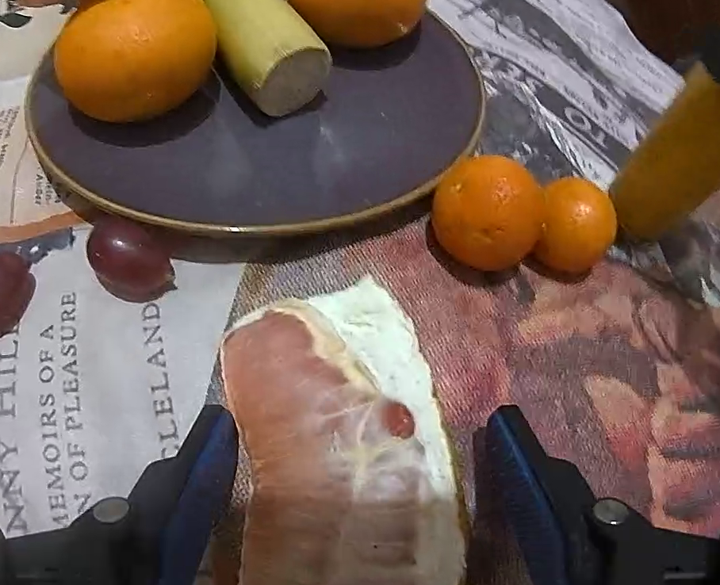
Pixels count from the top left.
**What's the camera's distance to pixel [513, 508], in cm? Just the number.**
9.4

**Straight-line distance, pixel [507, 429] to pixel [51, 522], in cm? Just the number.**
11.5

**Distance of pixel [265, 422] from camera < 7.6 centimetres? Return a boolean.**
False

